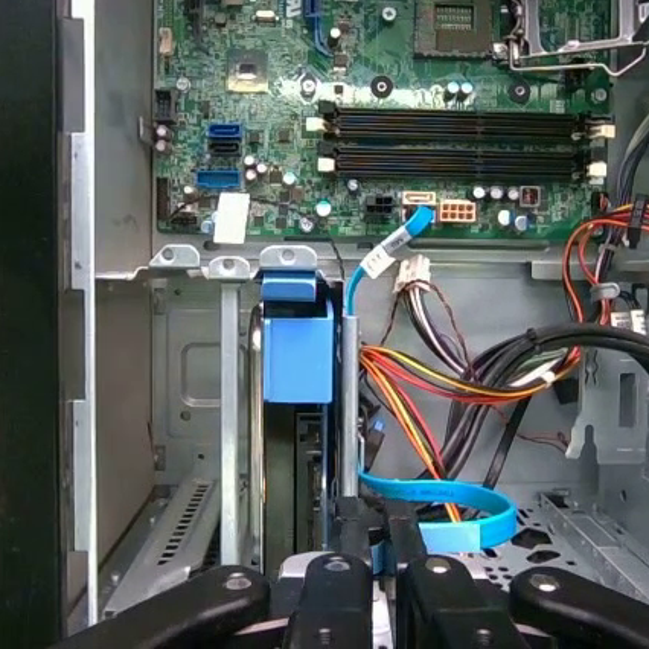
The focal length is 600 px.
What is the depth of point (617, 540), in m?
0.301
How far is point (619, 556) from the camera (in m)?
0.278
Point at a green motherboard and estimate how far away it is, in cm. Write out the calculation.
Location: (334, 86)
Endpoints: (156, 79), (608, 79)
Apparent size = 608 - 156 = 452 px
Actual size ≈ 24.3 cm
Depth = focal length · actual size / apparent size = 600 · 24.3 / 452 = 32.3 cm
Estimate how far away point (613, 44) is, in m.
0.305
